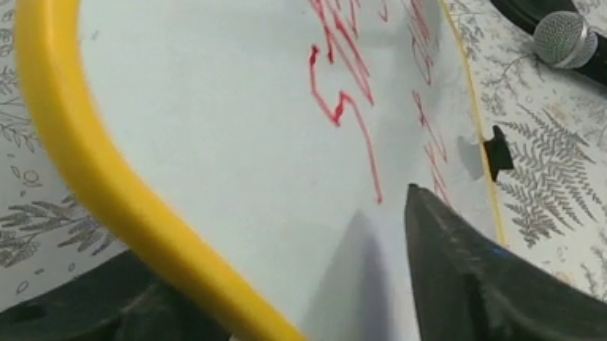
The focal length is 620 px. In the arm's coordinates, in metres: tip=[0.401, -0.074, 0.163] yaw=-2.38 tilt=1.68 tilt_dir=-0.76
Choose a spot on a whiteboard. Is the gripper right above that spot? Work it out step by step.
Whiteboard: at (255, 43)
Where the gripper would land: (324, 196)
Offset right in the image ≈ -0.029 m
Offset up in the image ≈ 0.011 m
Image right, in the arm's axes = (cos(yaw), sin(yaw)) = (cos(-2.38), sin(-2.38)) = (-0.724, -0.690)
Image up, in the arm's axes = (-sin(yaw), cos(yaw)) = (0.690, -0.724)
Move = offset right · image right + offset up · image up = -0.029 · (-0.724, -0.690) + 0.011 · (0.690, -0.724) = (0.029, 0.012) m
Goal = tip + move = (0.401, -0.074) + (0.029, 0.012) = (0.430, -0.062) m
Length of the move = √(0.029² + 0.012²) = 0.031 m
Lined up (within 0.02 m)? 0.031 ≥ 0.02, so no
